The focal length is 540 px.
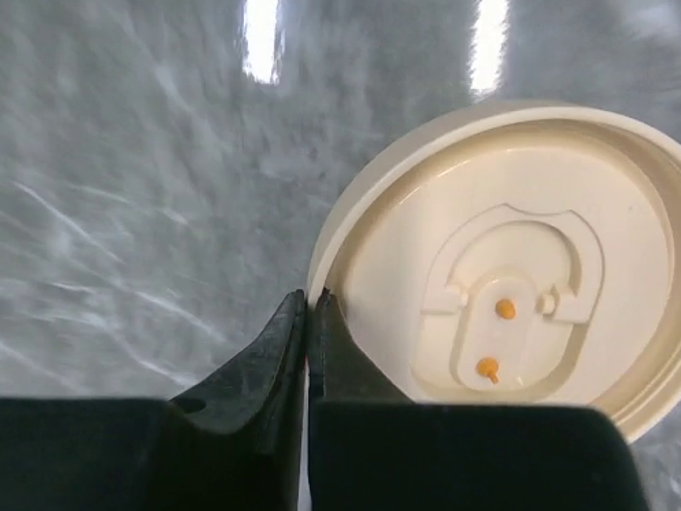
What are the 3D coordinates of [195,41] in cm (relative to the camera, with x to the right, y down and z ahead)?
(-5.3, -7.8, 19.2)

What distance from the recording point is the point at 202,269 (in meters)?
0.214

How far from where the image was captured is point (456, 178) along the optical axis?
13.3 centimetres

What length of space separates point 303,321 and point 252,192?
0.092 meters

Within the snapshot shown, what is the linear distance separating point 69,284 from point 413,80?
16.0cm

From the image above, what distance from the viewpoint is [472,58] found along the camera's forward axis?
7.23 inches

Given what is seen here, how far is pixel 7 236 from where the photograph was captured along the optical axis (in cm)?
21.9

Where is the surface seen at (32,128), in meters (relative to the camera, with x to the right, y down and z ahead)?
(-0.121, -0.050, 0.206)

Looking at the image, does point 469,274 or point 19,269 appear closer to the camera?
point 469,274

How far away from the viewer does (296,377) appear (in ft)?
0.295

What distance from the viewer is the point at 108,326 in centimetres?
22.4

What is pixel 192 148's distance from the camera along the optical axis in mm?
202

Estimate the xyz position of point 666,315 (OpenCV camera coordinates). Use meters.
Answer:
(0.094, 0.017, 0.156)

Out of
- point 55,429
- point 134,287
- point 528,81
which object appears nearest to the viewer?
point 55,429

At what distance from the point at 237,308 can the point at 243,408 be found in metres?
0.145

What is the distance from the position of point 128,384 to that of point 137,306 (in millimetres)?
36

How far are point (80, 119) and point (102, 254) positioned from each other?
0.175ft

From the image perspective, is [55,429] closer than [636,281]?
Yes

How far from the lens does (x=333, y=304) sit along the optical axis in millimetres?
134

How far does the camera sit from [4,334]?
0.231 meters

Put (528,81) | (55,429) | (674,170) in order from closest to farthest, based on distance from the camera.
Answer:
(55,429), (674,170), (528,81)

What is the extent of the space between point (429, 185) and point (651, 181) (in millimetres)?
59

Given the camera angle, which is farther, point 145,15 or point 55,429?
point 145,15
